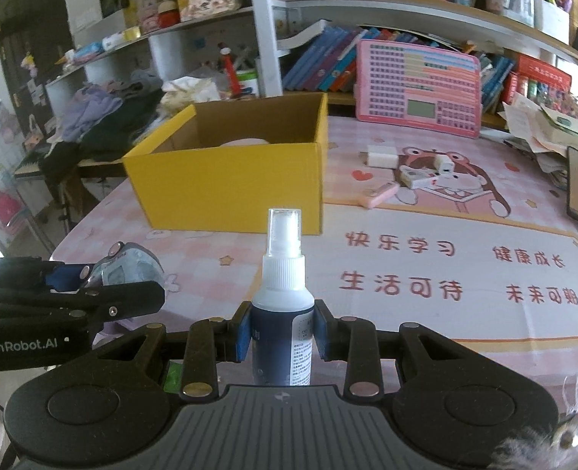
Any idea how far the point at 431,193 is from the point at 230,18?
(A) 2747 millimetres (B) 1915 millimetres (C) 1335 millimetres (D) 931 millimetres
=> (D)
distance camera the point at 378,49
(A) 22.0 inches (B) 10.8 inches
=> (A)
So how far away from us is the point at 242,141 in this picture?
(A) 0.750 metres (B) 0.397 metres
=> (B)
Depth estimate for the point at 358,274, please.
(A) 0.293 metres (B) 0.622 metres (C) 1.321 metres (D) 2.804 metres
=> (A)
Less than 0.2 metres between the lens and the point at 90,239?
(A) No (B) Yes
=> (A)
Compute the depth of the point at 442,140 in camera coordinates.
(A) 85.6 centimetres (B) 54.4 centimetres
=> (B)
